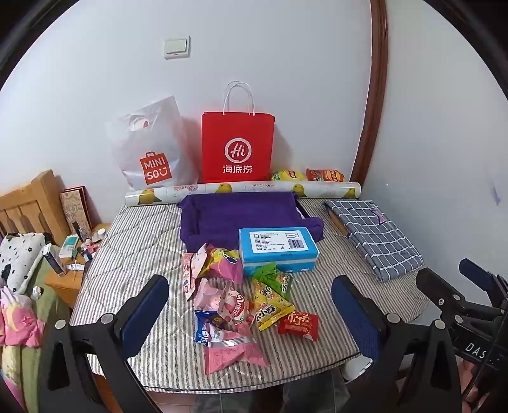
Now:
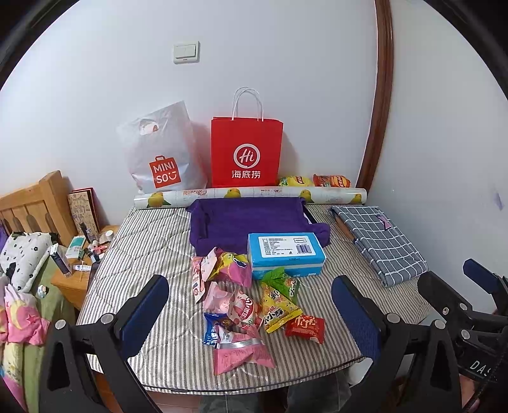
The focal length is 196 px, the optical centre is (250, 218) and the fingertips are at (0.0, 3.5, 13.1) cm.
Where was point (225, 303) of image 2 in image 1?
[216, 301]
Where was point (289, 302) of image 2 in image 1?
[281, 299]
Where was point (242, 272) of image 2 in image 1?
[232, 268]
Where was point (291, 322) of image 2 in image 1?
[284, 319]
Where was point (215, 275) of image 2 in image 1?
[205, 272]
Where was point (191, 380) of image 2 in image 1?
[183, 379]
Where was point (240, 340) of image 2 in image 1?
[231, 338]
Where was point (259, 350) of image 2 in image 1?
[250, 348]
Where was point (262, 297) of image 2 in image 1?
[254, 294]
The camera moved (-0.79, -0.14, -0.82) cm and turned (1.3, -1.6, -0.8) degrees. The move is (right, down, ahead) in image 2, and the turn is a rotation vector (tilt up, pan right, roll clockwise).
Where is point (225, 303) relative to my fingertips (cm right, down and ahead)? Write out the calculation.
In image 1: (216, 301)
Lens distortion: small
With the camera's turn undone = (216, 301) rotated by (-1.3, 1.6, 0.8) degrees = (220, 305)
Parallax in x = 220 - 225 = -5 px, too small to triangulate
Depth by eye ≈ 30.6 cm
Right of the camera ≈ -4.2 cm
Down from the camera ≈ 14.4 cm
From the fingertips = (right, down, depth) - fingertips = (-4.2, 14.4, 30.6) - (0.0, 3.5, 13.1) = (-4.2, 10.9, 17.5) cm
If I closed now, would that point be between the fingertips? no
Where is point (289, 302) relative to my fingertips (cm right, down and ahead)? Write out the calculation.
In image 1: (281, 299)
Lens distortion: small
With the camera's turn undone = (281, 299) rotated by (-1.3, 1.6, 0.8) degrees = (286, 305)
Parallax in x = 286 - 289 = -3 px, too small to triangulate
Depth by eye ≈ 31.0 cm
Right of the camera ≈ 6.8 cm
Down from the camera ≈ 14.5 cm
From the fingertips = (right, down, depth) - fingertips = (6.8, 14.5, 31.0) - (0.0, 3.5, 13.1) = (6.8, 11.0, 17.9) cm
If I closed now, would that point be between the fingertips? no
